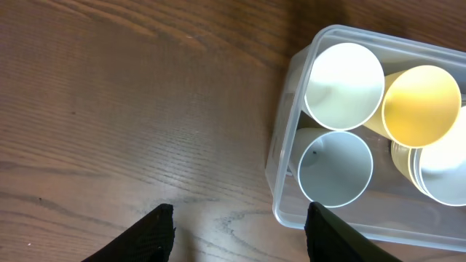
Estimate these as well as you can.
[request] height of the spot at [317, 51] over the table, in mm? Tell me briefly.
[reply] Its height is 89 mm.
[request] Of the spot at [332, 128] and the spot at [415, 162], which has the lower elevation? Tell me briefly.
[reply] The spot at [415, 162] is lower.
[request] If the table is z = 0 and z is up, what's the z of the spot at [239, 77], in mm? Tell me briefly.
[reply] Its height is 0 mm.
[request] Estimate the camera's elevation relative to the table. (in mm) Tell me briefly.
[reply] The camera is at 297 mm.
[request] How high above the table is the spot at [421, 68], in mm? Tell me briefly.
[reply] It's 87 mm up.
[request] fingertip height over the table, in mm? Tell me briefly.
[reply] The drop is 210 mm.
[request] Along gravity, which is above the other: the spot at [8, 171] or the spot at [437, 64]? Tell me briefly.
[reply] The spot at [437, 64] is higher.
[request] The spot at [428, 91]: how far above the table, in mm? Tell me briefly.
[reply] Its height is 73 mm.
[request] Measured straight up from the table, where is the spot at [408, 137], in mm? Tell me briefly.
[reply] It's 81 mm up.
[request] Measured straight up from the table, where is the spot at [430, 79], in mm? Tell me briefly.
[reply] It's 80 mm up.
